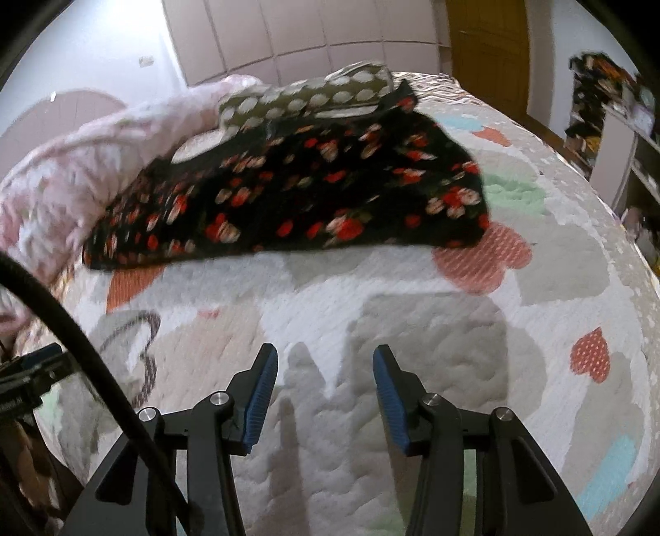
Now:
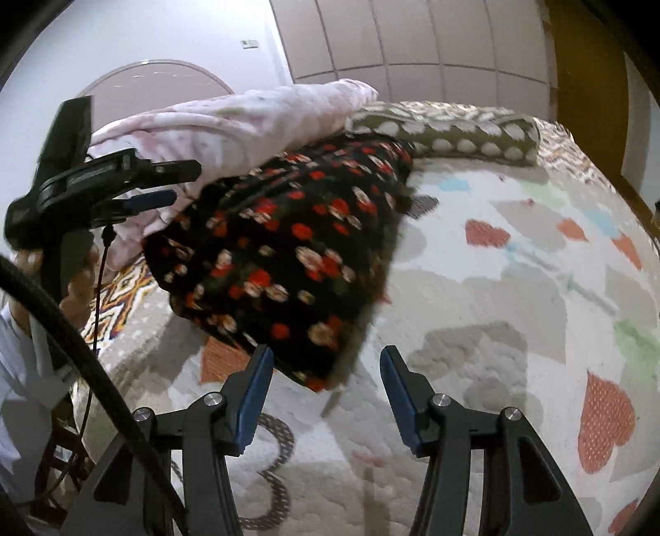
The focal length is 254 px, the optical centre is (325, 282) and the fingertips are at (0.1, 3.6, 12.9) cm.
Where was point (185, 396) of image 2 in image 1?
[95, 319]
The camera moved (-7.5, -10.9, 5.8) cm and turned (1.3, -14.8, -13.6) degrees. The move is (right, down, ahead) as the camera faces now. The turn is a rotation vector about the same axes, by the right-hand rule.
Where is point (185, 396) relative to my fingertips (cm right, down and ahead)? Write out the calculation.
Match in image 1: (95, 319)
Lens distortion: too large to triangulate
Estimated depth ≈ 18.1 cm
Right of the camera ≈ -12.2 cm
Down from the camera ≈ 9.9 cm
Offset = (right, down, depth) - fingertips = (-12.2, 9.9, 18.1) - (0.1, 3.6, 12.9) = (-12.3, 6.3, 5.2) cm
Between the fingers? no
